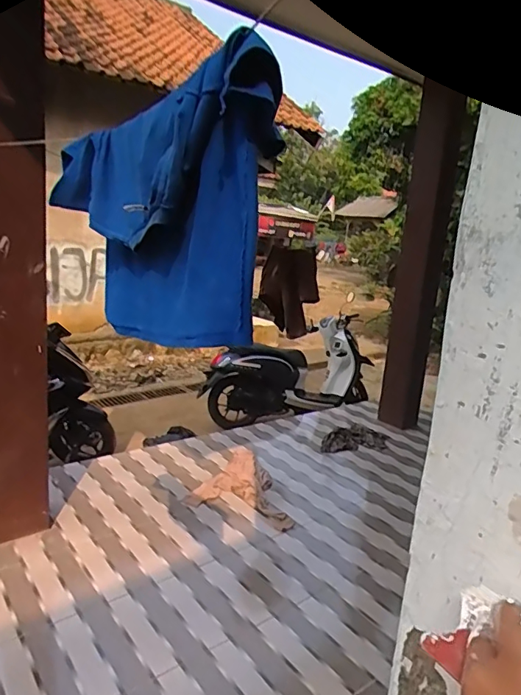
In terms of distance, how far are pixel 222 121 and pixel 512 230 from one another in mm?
432

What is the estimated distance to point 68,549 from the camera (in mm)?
2482

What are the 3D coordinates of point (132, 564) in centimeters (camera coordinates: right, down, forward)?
(-61.4, 104.2, 243.5)

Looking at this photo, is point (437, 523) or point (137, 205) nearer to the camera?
point (437, 523)

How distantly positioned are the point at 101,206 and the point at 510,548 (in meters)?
0.860

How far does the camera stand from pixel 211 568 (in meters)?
2.433

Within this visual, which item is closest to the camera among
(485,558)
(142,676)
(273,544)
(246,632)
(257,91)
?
(485,558)

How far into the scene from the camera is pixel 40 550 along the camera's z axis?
96.46 inches

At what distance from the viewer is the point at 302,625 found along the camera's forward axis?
2087 millimetres

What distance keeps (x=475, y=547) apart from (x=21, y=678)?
188.7 cm

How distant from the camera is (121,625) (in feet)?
6.515

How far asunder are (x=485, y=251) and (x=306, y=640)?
6.690 feet

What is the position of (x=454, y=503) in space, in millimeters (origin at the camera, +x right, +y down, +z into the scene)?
(166, 133, 434)

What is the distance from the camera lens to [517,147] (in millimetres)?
368

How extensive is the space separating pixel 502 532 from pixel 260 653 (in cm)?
181.2

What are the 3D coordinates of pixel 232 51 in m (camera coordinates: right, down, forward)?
(-0.034, -0.361, 0.619)

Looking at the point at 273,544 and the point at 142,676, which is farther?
the point at 273,544

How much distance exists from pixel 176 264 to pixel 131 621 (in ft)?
5.797

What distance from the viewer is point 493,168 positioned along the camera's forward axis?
0.383 metres

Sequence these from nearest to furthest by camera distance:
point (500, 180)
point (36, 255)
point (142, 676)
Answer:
point (500, 180), point (142, 676), point (36, 255)

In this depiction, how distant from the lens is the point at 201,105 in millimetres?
665

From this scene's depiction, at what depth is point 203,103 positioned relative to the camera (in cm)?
66.4
